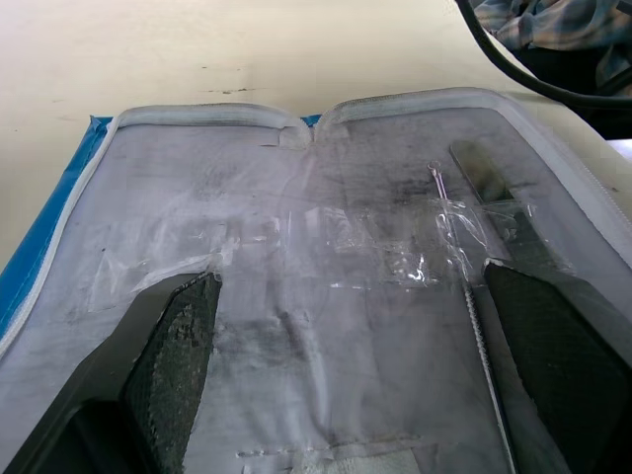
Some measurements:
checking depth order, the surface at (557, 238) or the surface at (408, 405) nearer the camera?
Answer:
The surface at (408, 405).
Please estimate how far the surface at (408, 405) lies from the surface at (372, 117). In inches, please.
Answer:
4.6 inches.
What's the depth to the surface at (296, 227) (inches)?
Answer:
4.7 inches.
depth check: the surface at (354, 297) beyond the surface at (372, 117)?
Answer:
No.
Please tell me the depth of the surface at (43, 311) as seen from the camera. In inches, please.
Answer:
3.9 inches.
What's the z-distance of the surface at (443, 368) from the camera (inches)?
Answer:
3.5 inches.
